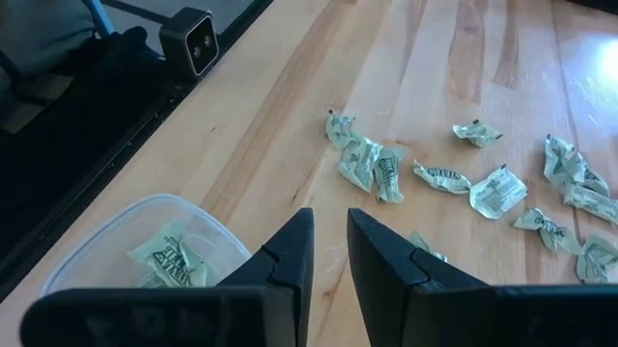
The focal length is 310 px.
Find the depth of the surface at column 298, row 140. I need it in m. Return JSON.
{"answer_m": 0.280}

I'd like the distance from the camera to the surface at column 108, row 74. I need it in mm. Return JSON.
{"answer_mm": 516}

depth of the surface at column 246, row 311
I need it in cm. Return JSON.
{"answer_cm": 3.4}

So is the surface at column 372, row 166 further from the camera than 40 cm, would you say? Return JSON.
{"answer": false}

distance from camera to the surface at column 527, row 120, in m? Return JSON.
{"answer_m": 0.332}

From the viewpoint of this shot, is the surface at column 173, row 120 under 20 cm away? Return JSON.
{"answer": false}

